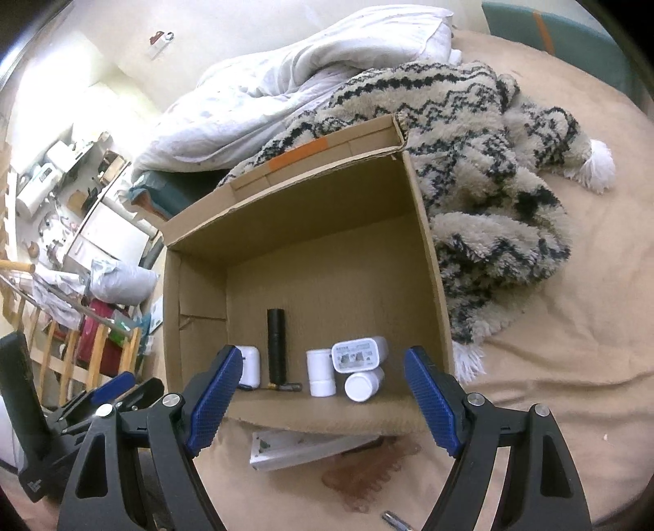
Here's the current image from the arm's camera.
How far does the camera sit from the white charger at (357,354)? -> Roughly 20.5 centimeters
Estimate how far from the lens the white bottle at (321,371) is. -> Roughly 23.5 centimeters
What's the spatial distance between the patterned woolly blanket at (482,163) and the white charger at (357,354)? -> Roughly 21.4 centimeters
Could you check if point (469,230) is closer to the camera than 30 centimeters? True or false? -> True
Does the patterned woolly blanket at (482,163) lie beyond 14 centimeters of the camera? True or false? -> True
I need to know: is point (237,198) over 87 centimeters from the camera? True or false? -> False
Between point (245,208) and point (339,319), which is further from where the shot was taken? -> Point (339,319)
